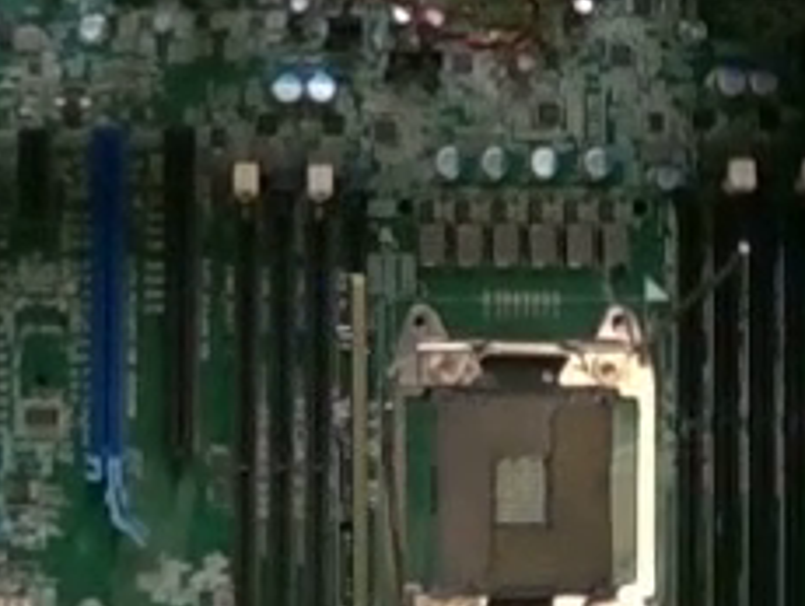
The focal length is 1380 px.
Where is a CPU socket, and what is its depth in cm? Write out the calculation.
Location: (523, 439)
Endpoints: (400, 488), (656, 488)
Span in the image = 656 - 400 = 256 px
Actual span ~ 7.2 cm
Depth = focal length * actual span / span in the image = 1380 * 7.2 / 256 = 38.8 cm
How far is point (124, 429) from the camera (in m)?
0.386
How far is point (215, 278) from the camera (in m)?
0.392
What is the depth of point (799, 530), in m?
0.385
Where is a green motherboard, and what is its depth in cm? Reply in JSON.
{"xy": [89, 281], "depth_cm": 38.7}
